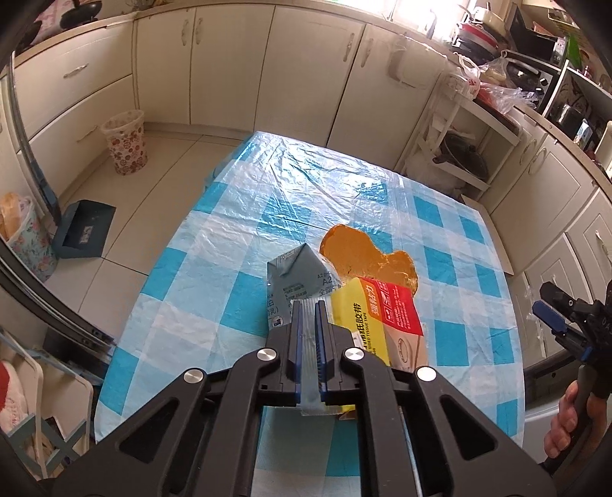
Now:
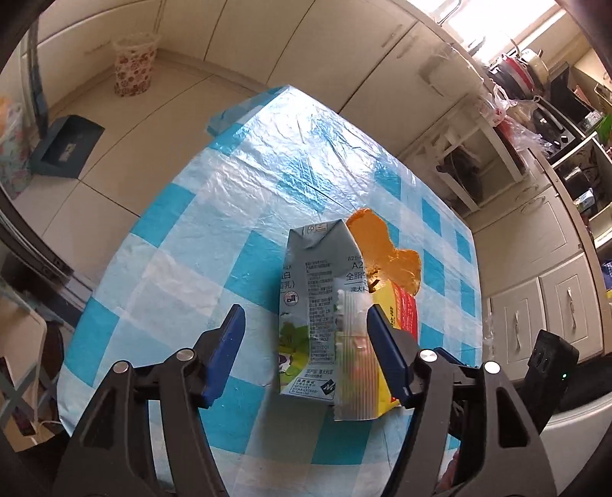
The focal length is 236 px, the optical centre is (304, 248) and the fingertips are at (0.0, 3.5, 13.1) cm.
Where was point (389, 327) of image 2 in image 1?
[324, 325]
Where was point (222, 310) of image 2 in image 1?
[220, 342]
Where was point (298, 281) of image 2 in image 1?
[280, 306]
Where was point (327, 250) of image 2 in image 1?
[298, 273]
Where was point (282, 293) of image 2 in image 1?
[269, 320]
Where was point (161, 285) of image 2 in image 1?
[168, 330]
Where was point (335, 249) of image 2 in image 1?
[305, 270]
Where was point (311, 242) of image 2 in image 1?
[283, 270]
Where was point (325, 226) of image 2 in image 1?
[293, 252]
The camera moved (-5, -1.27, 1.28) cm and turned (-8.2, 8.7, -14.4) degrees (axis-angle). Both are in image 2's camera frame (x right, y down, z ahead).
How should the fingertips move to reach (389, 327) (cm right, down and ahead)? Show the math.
Match in image 1: (324, 325)
Lens distortion: small
With the camera's turn undone = (324, 325) rotated by (8.2, -8.7, 14.4) degrees = (273, 288)
Shift in x = 273 - 389 = -116 px
Pixels from centre = 273 - 304 = -31 px
Depth = (focal length * move right - pixels from centre * move ahead) / shift = (236 * (-5) - (-31) * 1.28) / (-116) = (-1180 - (-39.68)) / (-116) = -1140.32 / (-116) = 9.8 cm
Right of the camera ~ 3.9 cm
Down from the camera ~ 3.6 cm
From the fingertips = (right, down, depth) - fingertips = (3.9, 3.6, 9.8) - (0.0, 3.5, 13.1) = (3.9, 0.1, -3.3) cm
If I closed now, would that point be between the fingertips? maybe
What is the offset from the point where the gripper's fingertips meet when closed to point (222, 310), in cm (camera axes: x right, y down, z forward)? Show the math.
Match in image 1: (220, 342)
Lens distortion: too large to triangulate
Depth ~ 15.2 cm
Right of the camera ~ -5.7 cm
Down from the camera ~ 4.3 cm
From the fingertips = (right, down, depth) - fingertips = (-5.7, 4.3, 15.2) - (0.0, 3.5, 13.1) = (-5.7, 0.8, 2.1) cm
If I closed now, would that point be between the fingertips? no
